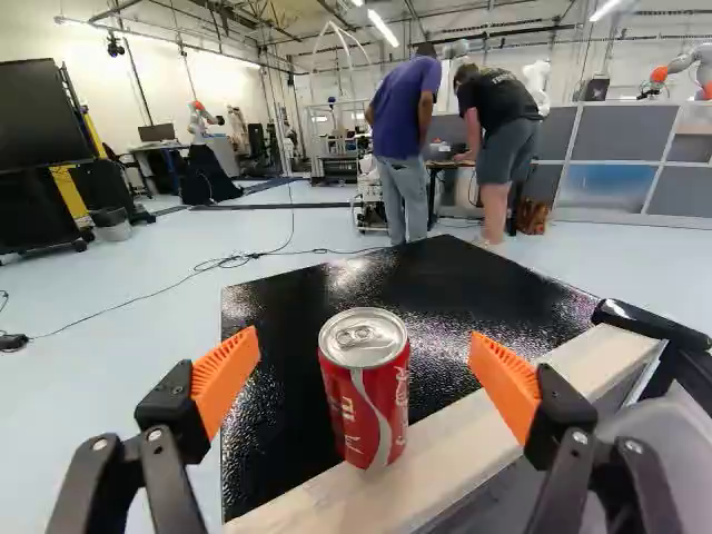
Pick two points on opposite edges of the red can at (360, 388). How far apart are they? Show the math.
Real span: about 4.9 cm
Opposite edges: (325, 388), (407, 388)
Span in the image = 407 - 325 = 82 px
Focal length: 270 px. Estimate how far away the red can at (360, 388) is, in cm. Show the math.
Distance from the camera = focal length * real span / span in the image = 270 * 4.9 / 82 = 16.1 cm
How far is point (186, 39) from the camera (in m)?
5.769
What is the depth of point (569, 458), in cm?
9.7
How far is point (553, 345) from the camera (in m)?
0.290
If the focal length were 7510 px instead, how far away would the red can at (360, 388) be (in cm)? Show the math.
Distance from the camera = focal length * real span / span in the image = 7510 * 4.9 / 82 = 448.8 cm
